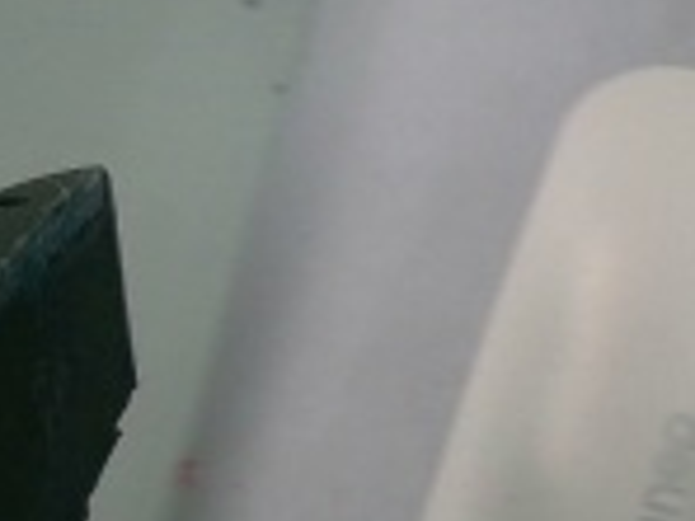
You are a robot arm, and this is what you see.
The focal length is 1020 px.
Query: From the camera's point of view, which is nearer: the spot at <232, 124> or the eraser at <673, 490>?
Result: The eraser at <673, 490>.
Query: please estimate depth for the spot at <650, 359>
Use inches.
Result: 5.8 inches.
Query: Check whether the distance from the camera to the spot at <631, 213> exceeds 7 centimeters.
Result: Yep.
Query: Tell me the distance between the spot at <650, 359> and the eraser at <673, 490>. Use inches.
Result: 0.8 inches.
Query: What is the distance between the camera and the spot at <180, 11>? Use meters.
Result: 0.188 meters.
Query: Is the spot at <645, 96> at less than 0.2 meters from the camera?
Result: Yep.
